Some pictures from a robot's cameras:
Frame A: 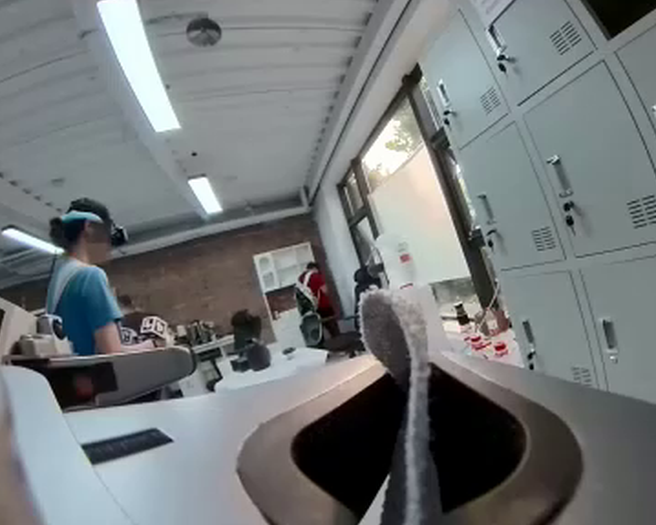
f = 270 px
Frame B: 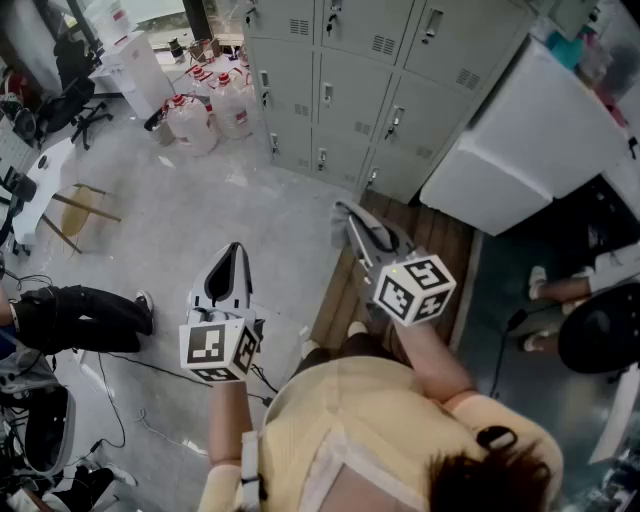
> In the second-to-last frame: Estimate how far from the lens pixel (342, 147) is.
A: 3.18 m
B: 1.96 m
A
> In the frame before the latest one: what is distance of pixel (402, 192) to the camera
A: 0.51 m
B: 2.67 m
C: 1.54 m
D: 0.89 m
B
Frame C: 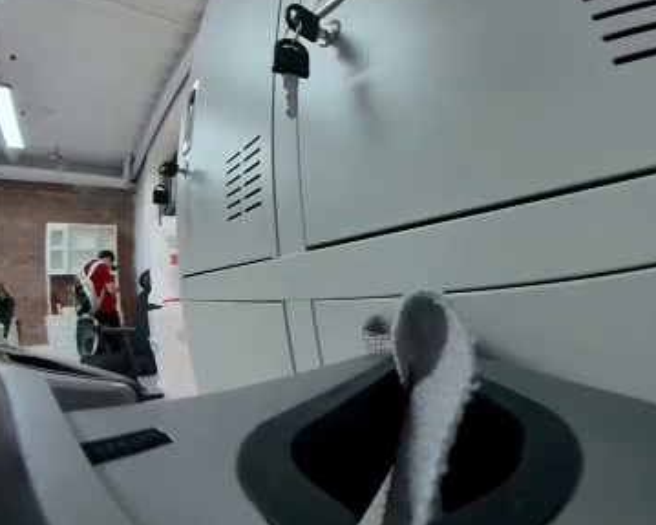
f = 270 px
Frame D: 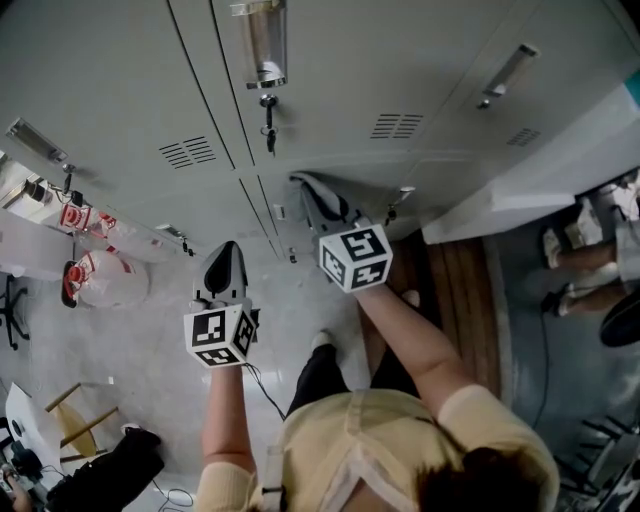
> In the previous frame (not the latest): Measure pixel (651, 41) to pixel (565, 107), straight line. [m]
0.04 m
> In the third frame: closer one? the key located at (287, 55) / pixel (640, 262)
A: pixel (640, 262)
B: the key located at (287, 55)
A
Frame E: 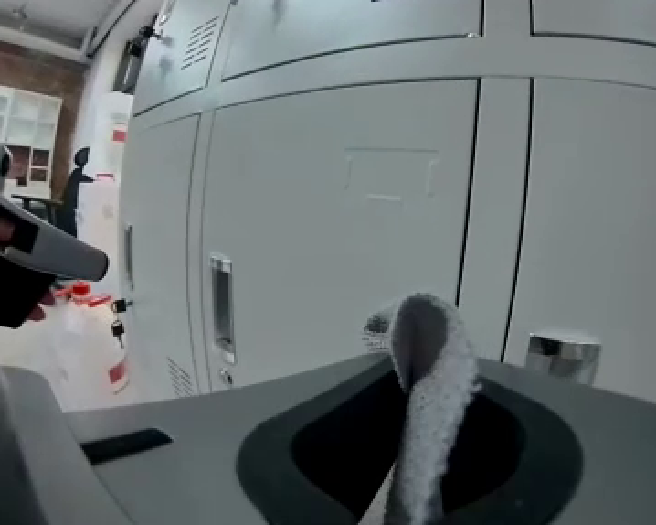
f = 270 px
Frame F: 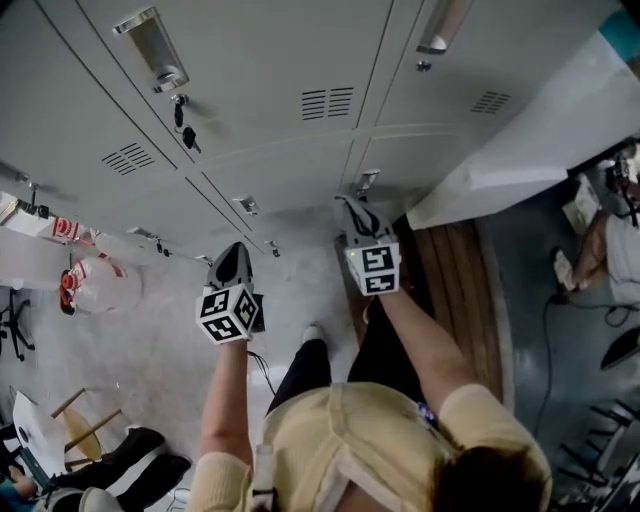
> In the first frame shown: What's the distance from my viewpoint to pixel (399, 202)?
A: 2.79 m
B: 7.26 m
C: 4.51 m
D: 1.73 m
A
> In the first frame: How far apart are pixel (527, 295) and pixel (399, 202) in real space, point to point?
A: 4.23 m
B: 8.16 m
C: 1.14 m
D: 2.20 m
D
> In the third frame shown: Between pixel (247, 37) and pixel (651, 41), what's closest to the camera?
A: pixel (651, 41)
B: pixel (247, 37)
A
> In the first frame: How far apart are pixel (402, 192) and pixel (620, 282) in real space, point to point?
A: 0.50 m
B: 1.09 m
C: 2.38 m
C
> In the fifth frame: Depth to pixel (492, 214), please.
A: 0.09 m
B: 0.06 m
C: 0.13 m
C
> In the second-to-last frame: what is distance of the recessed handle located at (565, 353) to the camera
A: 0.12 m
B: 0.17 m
A
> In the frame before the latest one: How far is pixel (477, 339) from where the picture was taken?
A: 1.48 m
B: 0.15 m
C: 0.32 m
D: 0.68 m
B
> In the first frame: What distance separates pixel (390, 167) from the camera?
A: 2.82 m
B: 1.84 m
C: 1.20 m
A
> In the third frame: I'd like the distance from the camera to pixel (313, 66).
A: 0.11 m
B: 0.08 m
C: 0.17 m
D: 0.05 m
C
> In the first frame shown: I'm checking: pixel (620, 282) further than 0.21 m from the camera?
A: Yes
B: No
A
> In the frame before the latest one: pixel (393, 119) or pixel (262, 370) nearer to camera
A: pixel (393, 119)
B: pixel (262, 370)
A
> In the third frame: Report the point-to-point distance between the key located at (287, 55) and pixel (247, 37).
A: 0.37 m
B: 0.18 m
B
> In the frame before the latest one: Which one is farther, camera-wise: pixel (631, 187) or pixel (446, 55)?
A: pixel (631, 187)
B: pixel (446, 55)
B
